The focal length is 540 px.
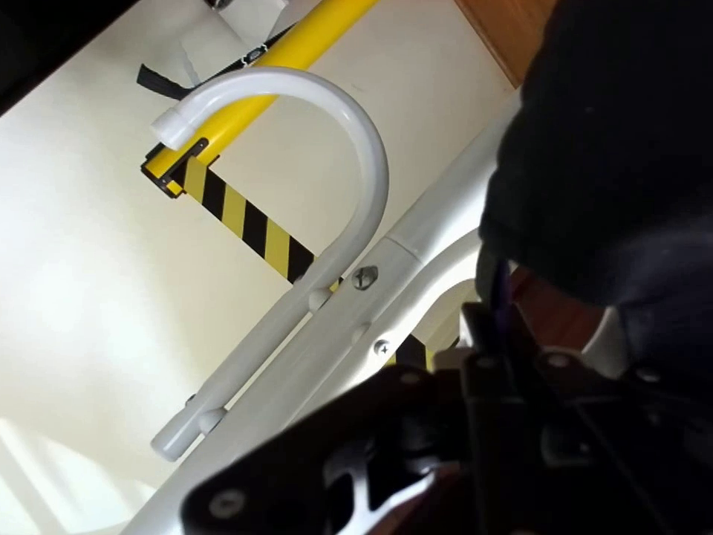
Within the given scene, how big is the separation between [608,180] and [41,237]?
1499 millimetres

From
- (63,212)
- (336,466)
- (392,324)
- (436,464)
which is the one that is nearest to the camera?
(336,466)

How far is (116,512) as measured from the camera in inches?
61.32

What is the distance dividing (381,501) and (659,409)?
0.198 feet

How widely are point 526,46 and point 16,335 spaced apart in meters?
1.616

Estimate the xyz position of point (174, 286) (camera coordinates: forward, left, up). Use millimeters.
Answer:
(1503, 486, -51)

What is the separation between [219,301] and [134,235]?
0.913ft

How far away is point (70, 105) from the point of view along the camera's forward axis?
4.457 ft

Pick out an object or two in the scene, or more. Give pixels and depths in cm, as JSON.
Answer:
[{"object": "cap", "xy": [691, 141], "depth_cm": 10.7}]

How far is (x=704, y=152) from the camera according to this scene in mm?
105

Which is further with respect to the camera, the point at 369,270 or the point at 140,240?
the point at 140,240

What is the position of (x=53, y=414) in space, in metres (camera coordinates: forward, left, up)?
(1.453, 0.770, -0.376)

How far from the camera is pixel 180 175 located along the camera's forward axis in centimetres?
87.3

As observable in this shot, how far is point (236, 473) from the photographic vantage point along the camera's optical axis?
0.092 meters

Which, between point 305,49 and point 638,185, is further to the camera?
point 305,49

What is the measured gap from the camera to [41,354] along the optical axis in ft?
4.651

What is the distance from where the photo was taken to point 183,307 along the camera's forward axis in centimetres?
152.2

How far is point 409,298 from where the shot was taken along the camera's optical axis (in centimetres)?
26.8
